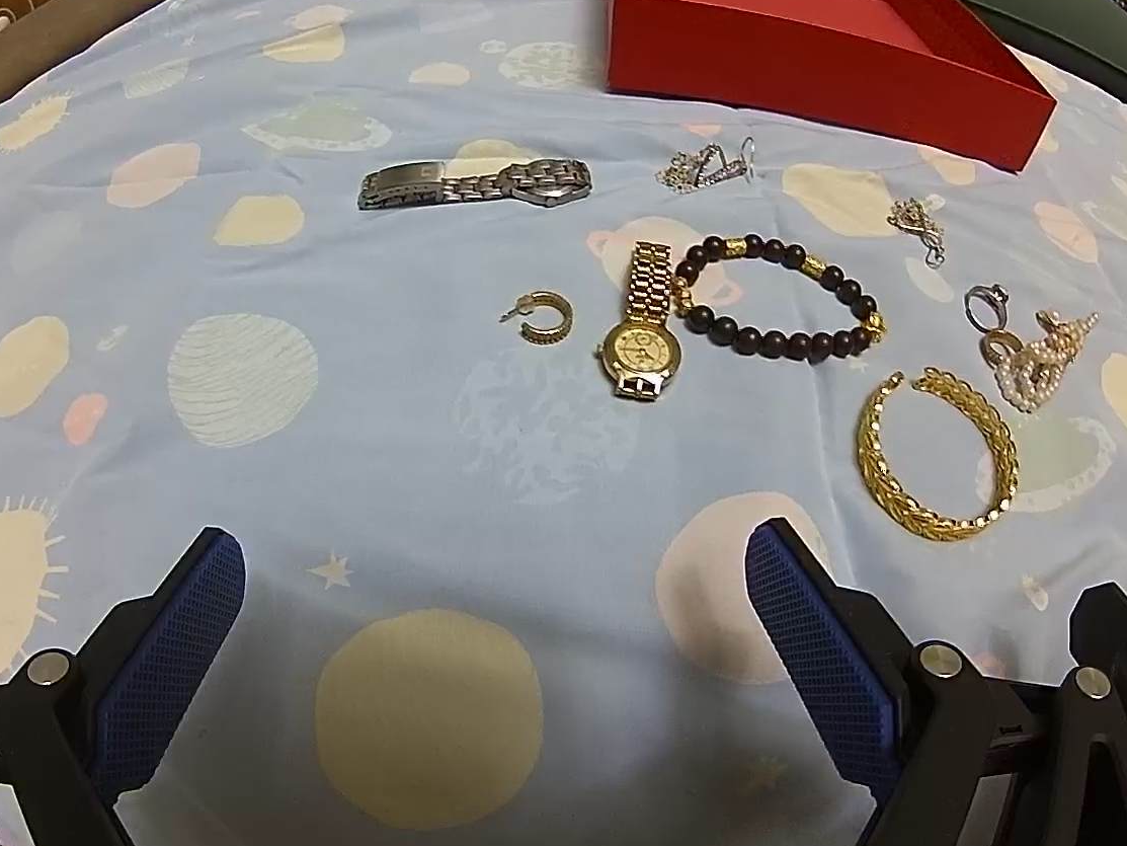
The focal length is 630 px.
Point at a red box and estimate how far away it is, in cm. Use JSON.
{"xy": [903, 50], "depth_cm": 22.1}
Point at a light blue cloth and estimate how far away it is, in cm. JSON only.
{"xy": [498, 736], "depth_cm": 12.0}
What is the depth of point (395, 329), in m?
0.19
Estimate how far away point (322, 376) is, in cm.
17.8
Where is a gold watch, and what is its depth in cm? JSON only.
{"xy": [639, 352], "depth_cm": 17.6}
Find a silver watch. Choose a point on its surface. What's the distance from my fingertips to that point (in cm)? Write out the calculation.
Where the fingertips would meet: pixel (498, 523), depth ≈ 13.1 cm
Silver watch: pixel (549, 182), depth ≈ 22.3 cm
Forward = object depth - fingertip depth = 22.3 - 13.1 = 9.2 cm
Right of the fingertips ≈ 1.8 cm
Down from the fingertips ≈ -9.9 cm
Total distance = √(forward² + right² + down²) = √(9.2² + 1.8² + (-9.9)²) = 13.6 cm
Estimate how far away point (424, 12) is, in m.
0.33
